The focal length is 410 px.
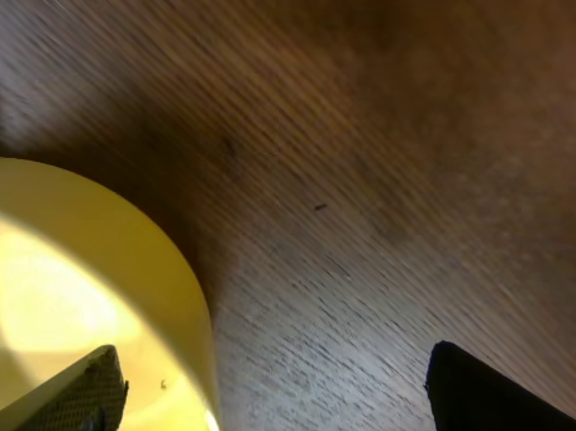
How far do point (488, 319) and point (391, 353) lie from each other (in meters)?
0.031

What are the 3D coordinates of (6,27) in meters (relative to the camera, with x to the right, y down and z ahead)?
(-0.066, -0.045, 0.095)

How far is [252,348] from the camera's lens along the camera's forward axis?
0.129 meters

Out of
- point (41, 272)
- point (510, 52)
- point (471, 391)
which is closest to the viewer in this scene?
point (471, 391)

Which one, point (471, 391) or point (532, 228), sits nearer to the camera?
point (471, 391)

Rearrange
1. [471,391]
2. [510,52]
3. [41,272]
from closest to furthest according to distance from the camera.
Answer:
[471,391], [510,52], [41,272]

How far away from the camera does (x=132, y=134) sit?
0.104 meters

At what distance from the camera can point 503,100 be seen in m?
0.100

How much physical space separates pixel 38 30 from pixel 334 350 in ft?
0.388

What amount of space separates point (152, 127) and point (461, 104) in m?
0.077

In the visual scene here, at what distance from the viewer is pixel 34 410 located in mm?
63

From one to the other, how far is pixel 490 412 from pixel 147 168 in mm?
93

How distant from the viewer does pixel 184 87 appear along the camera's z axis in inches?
3.94

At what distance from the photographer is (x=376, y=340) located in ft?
0.417

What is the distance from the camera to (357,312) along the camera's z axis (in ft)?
0.405

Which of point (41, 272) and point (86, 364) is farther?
point (41, 272)

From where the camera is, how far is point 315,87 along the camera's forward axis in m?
0.100

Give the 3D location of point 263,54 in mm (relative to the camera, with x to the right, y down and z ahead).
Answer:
(-6, -38, 97)

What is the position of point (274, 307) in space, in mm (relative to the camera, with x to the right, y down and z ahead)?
(-4, 28, 123)

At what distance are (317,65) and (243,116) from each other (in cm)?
2.2

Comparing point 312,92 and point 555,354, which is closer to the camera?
point 312,92

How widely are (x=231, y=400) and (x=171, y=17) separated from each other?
4.61 inches

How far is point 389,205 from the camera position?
11.1 cm
